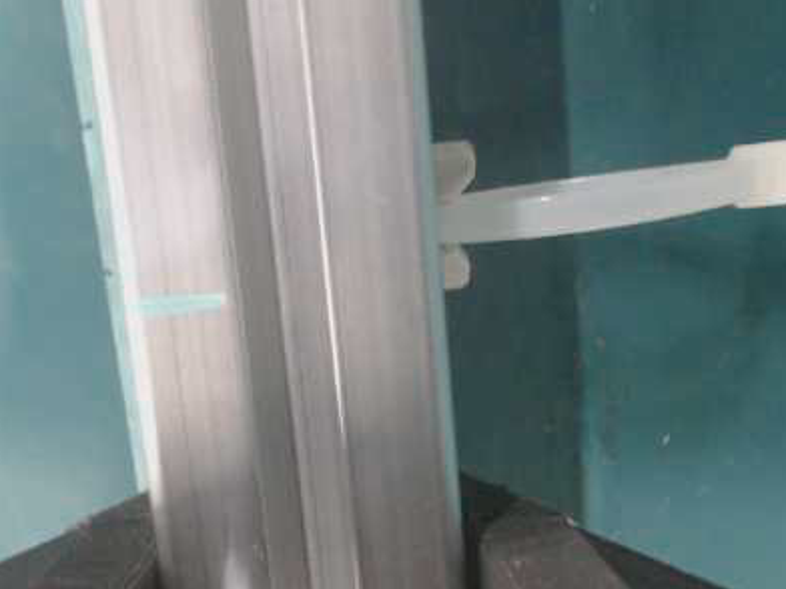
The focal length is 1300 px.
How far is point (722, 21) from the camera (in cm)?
15.5
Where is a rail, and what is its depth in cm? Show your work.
Position in the image: (275, 355)
Edge pixels: (141, 428), (447, 404)
Size in pixels = √((447 - 141)² + (428 - 404)²) = 307 px
True size ≈ 2.8 cm
Depth = focal length · true size / size in pixels = 1300 · 2.8 / 307 = 11.9 cm
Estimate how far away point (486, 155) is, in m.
0.159
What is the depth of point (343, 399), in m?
0.118
